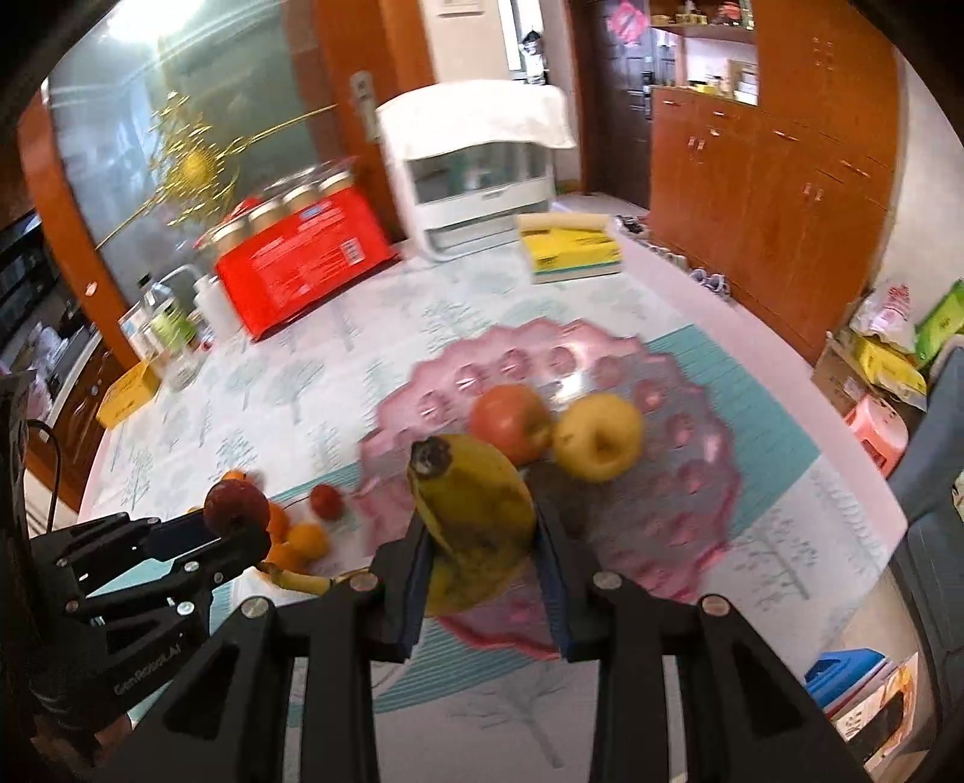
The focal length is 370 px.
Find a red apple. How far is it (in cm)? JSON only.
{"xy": [510, 417], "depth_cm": 27.6}
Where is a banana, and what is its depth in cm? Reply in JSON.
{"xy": [473, 501], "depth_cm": 9.6}
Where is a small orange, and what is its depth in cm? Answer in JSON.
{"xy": [306, 536], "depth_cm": 27.2}
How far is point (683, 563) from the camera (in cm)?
18.9
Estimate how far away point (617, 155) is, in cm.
238.8
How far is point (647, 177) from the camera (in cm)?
222.2
